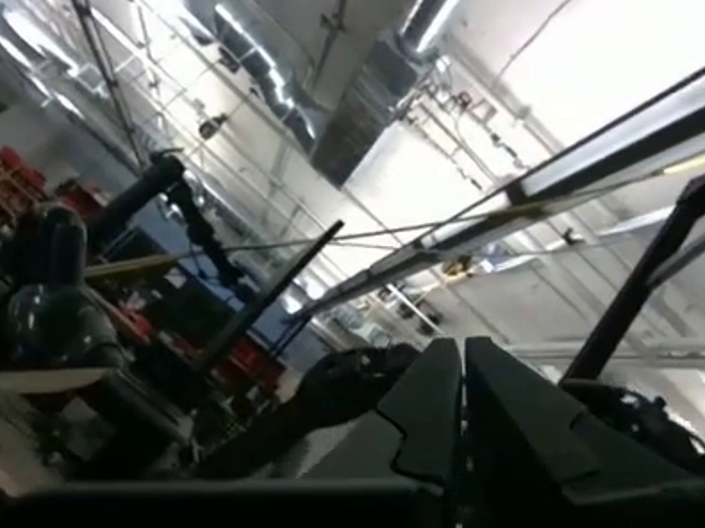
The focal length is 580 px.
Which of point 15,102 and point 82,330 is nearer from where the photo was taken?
point 82,330

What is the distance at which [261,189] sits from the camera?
5445 millimetres

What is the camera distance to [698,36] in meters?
1.851

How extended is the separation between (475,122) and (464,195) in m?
0.627

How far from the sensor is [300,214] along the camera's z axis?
17.783 feet

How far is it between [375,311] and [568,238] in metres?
2.161

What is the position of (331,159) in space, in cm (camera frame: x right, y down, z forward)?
(-14.5, -75.4, 421.6)

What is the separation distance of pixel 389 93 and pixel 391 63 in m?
0.218

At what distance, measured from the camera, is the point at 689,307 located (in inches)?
122.37

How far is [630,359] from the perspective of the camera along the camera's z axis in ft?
11.380

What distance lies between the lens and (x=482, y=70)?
281.9 centimetres

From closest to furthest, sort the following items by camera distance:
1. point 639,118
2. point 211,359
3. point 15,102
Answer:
1. point 211,359
2. point 639,118
3. point 15,102

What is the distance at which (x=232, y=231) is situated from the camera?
556.3cm

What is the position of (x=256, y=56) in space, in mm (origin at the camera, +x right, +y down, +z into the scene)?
(-618, -1354, 3835)

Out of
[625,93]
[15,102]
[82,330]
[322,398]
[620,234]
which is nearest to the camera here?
[82,330]

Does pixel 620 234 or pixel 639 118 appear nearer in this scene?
pixel 639 118

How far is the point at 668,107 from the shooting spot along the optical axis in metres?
1.543

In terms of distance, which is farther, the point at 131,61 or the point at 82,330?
the point at 131,61

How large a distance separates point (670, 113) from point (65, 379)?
1600 mm

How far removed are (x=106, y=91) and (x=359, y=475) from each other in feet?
19.192

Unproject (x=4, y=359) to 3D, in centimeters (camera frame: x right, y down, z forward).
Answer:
(-29.8, 8.2, 52.7)

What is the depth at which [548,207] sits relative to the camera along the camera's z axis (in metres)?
2.423

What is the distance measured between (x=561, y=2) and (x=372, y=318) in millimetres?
3448
